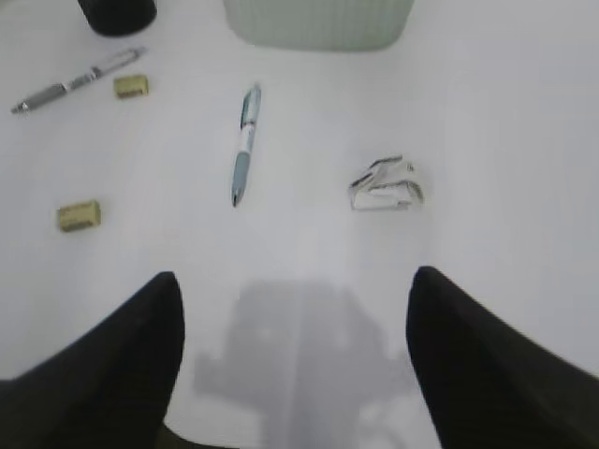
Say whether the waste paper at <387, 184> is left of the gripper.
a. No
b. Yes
a. No
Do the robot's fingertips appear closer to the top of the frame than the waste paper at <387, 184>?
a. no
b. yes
a. no
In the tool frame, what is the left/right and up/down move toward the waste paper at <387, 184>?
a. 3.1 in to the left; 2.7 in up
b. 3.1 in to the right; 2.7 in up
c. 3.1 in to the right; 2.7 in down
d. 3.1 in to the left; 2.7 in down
c. 3.1 in to the right; 2.7 in down
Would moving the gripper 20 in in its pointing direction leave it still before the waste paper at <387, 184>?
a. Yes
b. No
b. No
